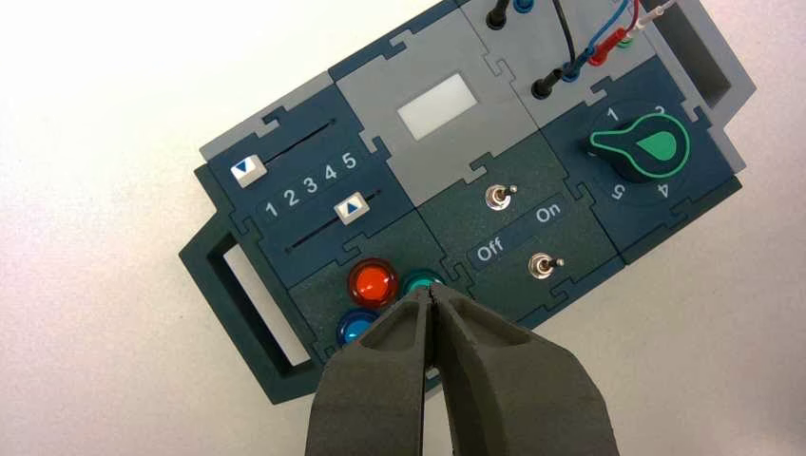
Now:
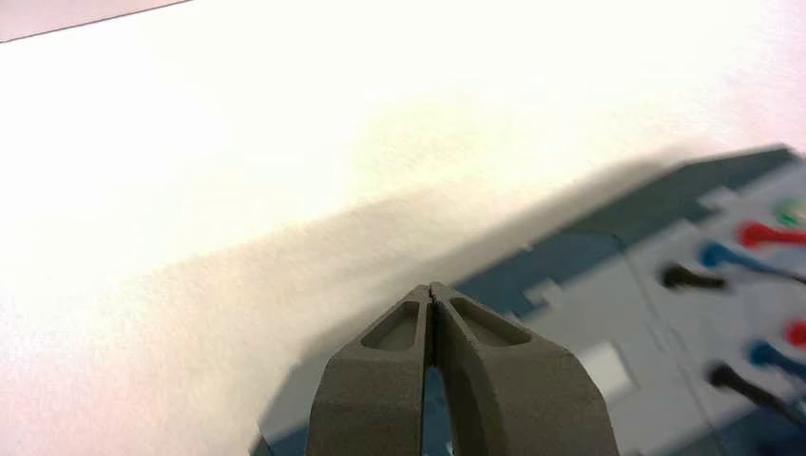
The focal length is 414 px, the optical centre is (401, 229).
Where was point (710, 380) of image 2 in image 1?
[533, 94]
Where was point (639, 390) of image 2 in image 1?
[482, 106]
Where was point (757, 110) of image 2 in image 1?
out of view
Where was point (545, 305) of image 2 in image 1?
[402, 47]
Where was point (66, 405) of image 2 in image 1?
[57, 223]
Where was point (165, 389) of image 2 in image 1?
[136, 202]
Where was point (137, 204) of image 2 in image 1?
[106, 59]
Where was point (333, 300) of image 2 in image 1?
hidden
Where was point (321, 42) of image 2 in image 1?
out of view
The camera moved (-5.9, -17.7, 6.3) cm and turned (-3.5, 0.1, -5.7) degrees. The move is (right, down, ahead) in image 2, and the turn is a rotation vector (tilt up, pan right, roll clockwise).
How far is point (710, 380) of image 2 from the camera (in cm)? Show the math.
In image 1: (533, 94)
Lens distortion: small
Corrected for the turn = (533, 94) rotated by (3.5, -0.1, 5.7) degrees = (549, 80)
Parallax in y = 80 - 380 = -300 px
Pixels from centre = 80 - 229 = -149 px
Depth = (focal length * move down - pixels from centre * move ahead) / parallax = (414 * (-17.7) - (-149) * 6.3) / (-300) = (-7327.8 - (-938.7)) / (-300) = -6389.1 / (-300) = 21.3 cm
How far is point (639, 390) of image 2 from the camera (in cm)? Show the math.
In image 1: (482, 106)
Lens distortion: small
Corrected for the turn = (482, 106) rotated by (3.5, -0.1, 5.7) degrees = (496, 87)
Parallax in y = 87 - 390 = -303 px
Pixels from centre = 87 - 229 = -142 px
Depth = (focal length * move down - pixels from centre * move ahead) / parallax = (414 * (-17.7) - (-142) * 6.3) / (-303) = (-7327.8 - (-894.6)) / (-303) = -6433.2 / (-303) = 21.2 cm
